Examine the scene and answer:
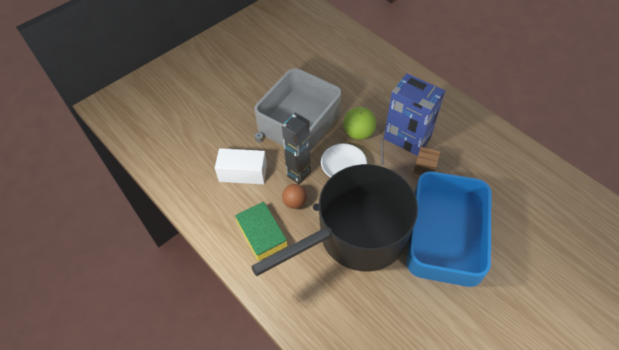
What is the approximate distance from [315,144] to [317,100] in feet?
0.481

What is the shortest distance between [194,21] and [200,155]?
452 millimetres

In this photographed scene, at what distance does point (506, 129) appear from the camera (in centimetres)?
123.6

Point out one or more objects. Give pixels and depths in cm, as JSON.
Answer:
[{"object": "bowl", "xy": [341, 158], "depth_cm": 119.0}, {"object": "box", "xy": [297, 147], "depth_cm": 103.7}, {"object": "block", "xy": [426, 161], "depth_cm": 112.9}]

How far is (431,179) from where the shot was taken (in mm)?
1113

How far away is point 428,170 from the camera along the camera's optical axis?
1.138 meters

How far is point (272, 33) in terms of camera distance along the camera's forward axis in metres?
1.453

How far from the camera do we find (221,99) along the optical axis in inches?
51.58

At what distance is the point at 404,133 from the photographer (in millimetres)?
1164

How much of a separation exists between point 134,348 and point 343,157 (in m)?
1.170

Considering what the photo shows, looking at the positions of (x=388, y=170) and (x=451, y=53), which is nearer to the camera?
(x=388, y=170)

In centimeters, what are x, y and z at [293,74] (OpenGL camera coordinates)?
(-4.3, 26.2, -126.6)

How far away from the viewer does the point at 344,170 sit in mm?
1042

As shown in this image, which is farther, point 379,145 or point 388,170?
point 379,145

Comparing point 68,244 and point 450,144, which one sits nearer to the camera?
point 450,144

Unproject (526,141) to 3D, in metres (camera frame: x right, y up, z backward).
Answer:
(0.539, 0.084, -1.214)

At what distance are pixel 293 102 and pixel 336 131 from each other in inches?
5.88

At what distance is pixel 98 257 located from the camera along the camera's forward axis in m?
2.009
